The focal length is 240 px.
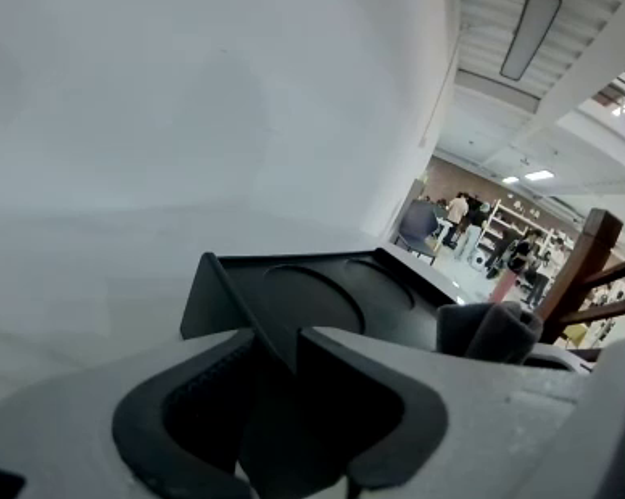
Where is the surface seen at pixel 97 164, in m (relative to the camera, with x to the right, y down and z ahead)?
(-0.254, -0.095, 0.210)

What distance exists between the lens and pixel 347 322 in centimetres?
17.8

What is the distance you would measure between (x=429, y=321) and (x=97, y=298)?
32.7 cm

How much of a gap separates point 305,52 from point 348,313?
46.9 centimetres

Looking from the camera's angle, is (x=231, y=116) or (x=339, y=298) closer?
(x=339, y=298)

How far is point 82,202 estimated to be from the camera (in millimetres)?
217

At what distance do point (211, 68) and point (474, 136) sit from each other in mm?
6358

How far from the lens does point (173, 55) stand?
20.7 centimetres

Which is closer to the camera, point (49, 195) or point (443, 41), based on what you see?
point (49, 195)

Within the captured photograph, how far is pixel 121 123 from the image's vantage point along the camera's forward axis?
8.17 inches

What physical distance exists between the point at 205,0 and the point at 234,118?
0.181 meters

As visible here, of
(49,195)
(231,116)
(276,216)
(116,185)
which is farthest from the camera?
(276,216)

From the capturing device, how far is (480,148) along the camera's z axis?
5397 millimetres

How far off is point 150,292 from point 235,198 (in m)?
0.274

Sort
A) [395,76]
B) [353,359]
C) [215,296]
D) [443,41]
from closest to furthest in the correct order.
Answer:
[353,359], [215,296], [395,76], [443,41]

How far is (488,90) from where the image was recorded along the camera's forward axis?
255.4 centimetres

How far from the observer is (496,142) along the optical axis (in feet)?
14.692

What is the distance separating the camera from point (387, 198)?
1.961m

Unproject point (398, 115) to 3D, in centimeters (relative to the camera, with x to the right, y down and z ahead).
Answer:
(46.1, -67.3, 111.7)

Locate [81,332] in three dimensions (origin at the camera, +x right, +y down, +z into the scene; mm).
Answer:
(-194, 80, 153)

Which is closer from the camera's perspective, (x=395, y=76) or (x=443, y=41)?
(x=395, y=76)

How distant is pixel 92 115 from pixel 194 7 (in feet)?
0.597

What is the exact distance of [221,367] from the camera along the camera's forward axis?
0.080 metres
